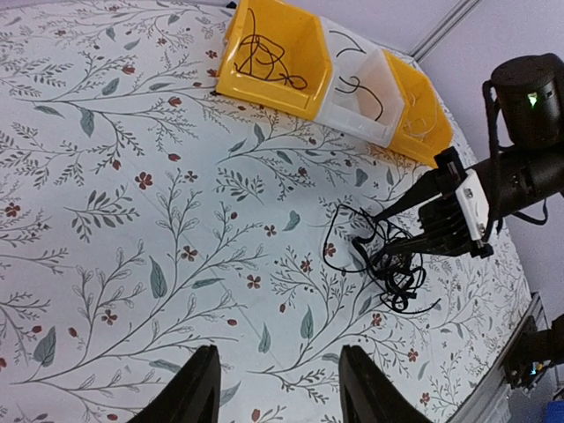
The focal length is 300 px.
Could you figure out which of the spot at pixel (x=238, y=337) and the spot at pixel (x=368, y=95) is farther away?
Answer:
The spot at pixel (x=368, y=95).
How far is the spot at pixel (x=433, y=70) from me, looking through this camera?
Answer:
28.4 inches.
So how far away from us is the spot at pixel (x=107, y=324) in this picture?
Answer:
7.6 inches.
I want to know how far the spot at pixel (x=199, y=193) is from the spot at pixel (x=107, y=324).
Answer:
5.7 inches.
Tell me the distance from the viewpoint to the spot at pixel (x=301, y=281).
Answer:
11.2 inches.
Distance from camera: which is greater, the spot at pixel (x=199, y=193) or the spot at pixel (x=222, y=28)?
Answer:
The spot at pixel (x=222, y=28).
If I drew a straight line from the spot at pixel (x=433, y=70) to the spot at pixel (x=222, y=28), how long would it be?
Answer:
24.8 inches.
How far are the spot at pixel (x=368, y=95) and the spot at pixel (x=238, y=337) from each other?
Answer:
15.1 inches.
